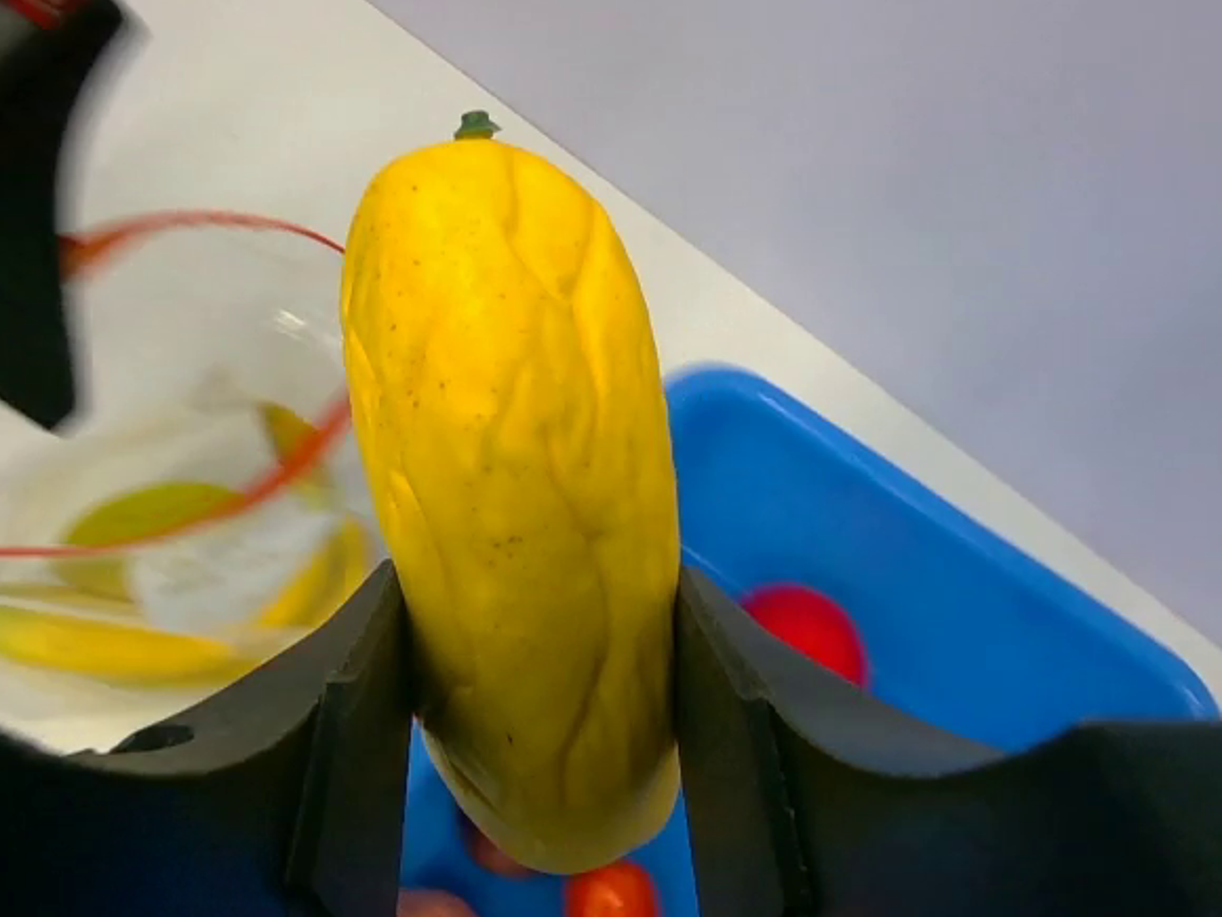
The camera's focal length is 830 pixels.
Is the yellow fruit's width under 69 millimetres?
Yes.
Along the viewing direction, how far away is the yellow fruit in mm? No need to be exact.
102
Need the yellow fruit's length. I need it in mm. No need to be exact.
111
